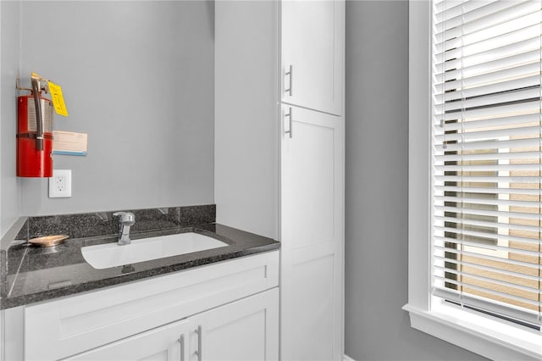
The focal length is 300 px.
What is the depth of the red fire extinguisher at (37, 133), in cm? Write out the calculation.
Opposite edges: (34, 75), (33, 178)
Actual size ≈ 36.5 cm
Apparent size = √((34 - 33)² + (178 - 75)²) = 103 px
Depth = focal length × actual size / apparent size = 300 × 36.5 / 103 = 106.3 cm
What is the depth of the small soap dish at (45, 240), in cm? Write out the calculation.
Opposite edges: (27, 242), (69, 237)
Actual size ≈ 15.5 cm
Apparent size = √((69 - 27)² + (242 - 237)²) = 42 px
Depth = focal length × actual size / apparent size = 300 × 15.5 / 42 = 110.7 cm
